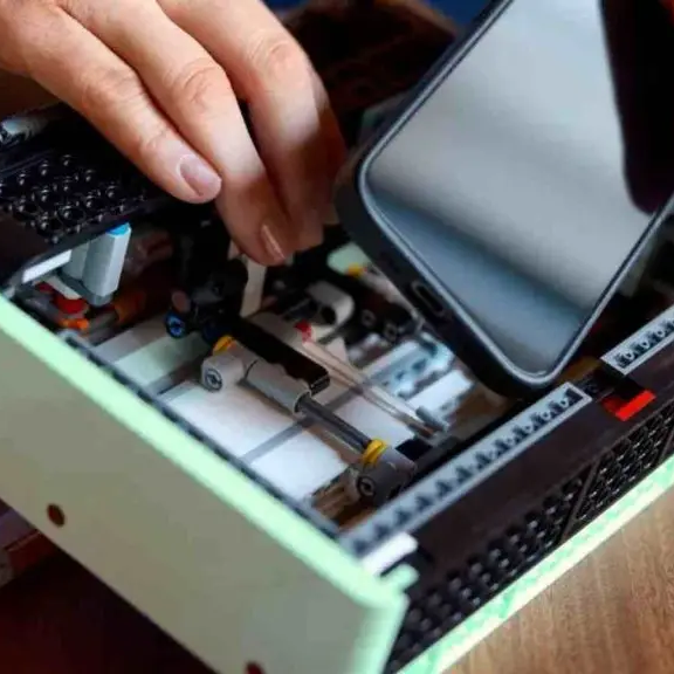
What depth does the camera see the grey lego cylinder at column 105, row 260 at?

approx. 20.4 in

